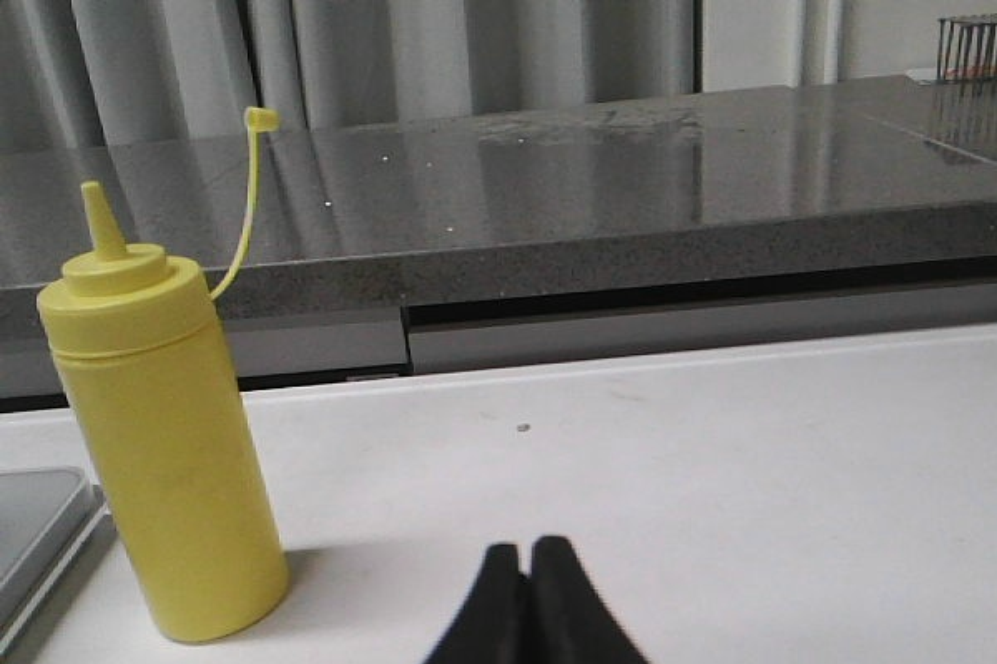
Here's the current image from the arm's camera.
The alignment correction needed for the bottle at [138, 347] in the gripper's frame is 14.9 centimetres to the left and 2.6 centimetres down.
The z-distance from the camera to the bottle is 30.7 centimetres.
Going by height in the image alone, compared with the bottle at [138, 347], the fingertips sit lower.
